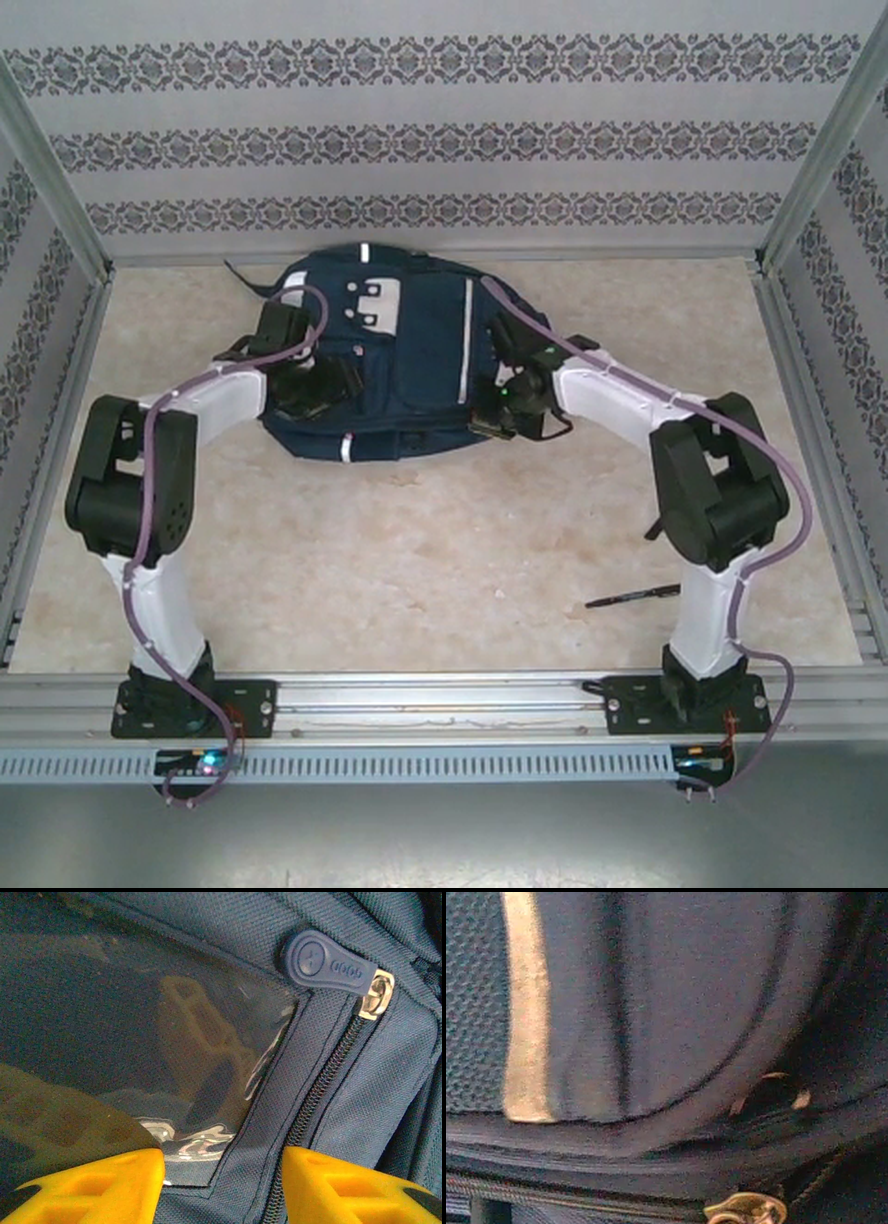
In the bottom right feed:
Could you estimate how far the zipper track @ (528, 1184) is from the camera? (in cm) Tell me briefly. 9 cm.
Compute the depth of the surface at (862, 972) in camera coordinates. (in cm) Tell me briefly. About 7 cm from the camera.
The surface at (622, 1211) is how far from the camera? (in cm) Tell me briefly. Its depth is about 9 cm.
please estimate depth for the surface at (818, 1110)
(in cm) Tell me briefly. About 7 cm.
